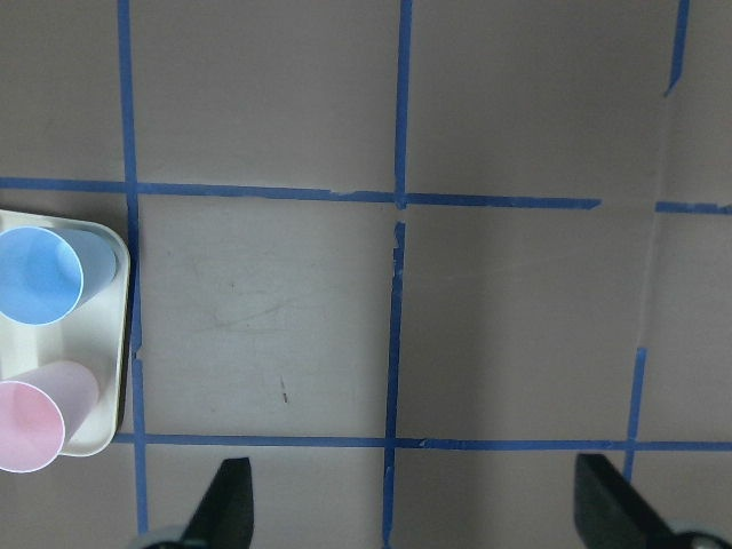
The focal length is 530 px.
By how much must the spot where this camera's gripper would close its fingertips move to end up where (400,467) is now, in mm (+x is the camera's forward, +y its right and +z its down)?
(361, 19, 130)

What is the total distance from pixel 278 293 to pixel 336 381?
0.10 meters

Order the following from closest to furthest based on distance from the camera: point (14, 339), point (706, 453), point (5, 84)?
point (5, 84) → point (14, 339) → point (706, 453)

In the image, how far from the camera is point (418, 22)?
0.46 meters

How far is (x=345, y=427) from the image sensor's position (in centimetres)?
51.3

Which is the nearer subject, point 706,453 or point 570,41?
point 570,41

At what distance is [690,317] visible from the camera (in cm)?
50.9

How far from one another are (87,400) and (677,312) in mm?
549

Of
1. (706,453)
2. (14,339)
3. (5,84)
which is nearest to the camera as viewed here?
(5,84)

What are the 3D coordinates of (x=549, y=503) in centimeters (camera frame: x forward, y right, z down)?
(53.4, 18.2, 22.9)

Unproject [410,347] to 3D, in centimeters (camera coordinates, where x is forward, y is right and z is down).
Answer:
(50.3, 3.9, 6.7)

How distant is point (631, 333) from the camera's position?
0.51 m

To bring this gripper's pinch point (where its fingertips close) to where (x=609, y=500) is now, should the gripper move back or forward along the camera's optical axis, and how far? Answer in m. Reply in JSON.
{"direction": "back", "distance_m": 0.036}

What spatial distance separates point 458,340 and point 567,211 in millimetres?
157

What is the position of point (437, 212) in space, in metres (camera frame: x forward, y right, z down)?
(0.483, 0.062, -0.059)

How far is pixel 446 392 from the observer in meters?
0.51

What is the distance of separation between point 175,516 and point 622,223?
513 millimetres

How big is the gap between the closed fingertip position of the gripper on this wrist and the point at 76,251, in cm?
34.1

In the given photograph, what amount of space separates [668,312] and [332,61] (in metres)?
0.39

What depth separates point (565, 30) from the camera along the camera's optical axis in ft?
1.52

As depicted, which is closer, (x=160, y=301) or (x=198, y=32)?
(x=198, y=32)

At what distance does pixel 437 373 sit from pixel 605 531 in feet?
1.26

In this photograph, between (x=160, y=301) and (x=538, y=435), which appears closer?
(x=160, y=301)

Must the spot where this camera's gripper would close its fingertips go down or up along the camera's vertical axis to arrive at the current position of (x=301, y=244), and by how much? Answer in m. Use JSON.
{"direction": "up", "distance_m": 0.087}

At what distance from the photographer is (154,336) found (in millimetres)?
491

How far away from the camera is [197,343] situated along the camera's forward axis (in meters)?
0.49

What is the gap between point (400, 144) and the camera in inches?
18.60
